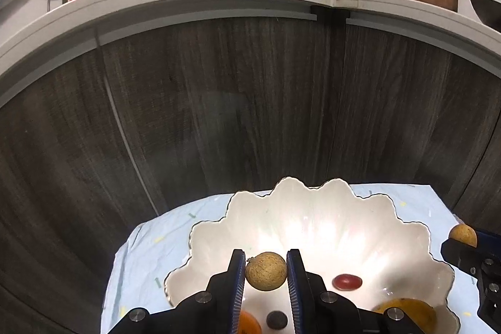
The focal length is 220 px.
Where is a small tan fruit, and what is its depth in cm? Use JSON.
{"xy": [265, 272], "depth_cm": 10.5}
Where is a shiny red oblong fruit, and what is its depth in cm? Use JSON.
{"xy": [347, 281], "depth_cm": 21.4}
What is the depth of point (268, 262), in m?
0.11
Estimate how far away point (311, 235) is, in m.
0.26
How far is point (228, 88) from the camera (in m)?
0.32
